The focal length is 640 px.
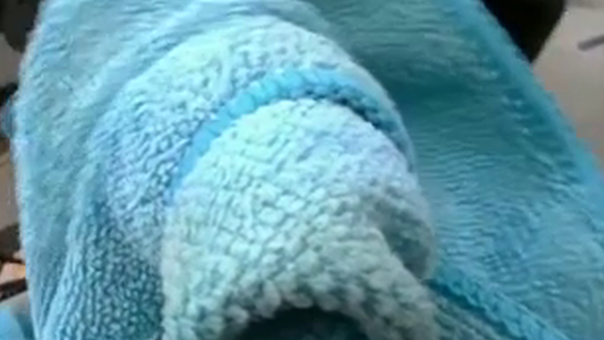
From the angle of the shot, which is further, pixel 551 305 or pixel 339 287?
pixel 551 305

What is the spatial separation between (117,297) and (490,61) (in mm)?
73

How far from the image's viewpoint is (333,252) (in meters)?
0.06

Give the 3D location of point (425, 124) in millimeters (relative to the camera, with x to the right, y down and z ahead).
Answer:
(21, -8, 116)

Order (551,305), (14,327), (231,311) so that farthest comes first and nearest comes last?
(14,327) → (551,305) → (231,311)

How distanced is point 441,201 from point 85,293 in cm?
6.1

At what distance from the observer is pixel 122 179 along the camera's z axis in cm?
8.7

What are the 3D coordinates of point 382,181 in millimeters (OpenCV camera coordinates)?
(8, 1, 70)

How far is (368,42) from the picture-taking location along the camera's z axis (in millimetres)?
114

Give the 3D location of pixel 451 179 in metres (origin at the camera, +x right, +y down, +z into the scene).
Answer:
(0.025, 0.002, 0.115)

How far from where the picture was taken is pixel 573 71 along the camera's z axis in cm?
227.7

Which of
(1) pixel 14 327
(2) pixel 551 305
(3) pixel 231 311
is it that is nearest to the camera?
(3) pixel 231 311

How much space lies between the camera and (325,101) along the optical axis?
80 millimetres

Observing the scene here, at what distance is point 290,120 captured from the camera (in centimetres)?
7.6

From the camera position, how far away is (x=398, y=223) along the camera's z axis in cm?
7.0

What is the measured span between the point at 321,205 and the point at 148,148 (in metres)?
0.03

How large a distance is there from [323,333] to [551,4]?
0.15 metres

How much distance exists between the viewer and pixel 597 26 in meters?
2.49

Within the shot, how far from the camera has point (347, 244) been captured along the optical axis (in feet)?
0.20

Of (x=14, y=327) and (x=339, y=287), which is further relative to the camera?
(x=14, y=327)

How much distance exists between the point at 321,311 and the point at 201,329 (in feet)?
0.04

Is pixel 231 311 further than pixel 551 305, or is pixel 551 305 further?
pixel 551 305

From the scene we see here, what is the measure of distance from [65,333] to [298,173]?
47 millimetres
